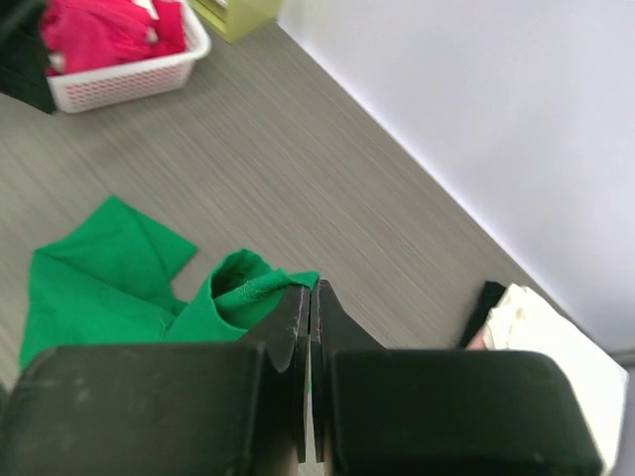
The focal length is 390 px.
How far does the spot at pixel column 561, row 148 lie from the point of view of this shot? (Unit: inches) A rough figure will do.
Roughly 23 in.

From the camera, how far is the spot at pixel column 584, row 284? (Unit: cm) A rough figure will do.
Roughly 67 cm.

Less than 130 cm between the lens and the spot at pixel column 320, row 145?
Yep.

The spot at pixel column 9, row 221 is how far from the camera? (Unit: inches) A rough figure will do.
Roughly 20 in.

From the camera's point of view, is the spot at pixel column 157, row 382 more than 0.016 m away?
Yep.

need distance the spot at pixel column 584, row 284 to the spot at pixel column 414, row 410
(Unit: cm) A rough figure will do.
Roughly 79 cm.

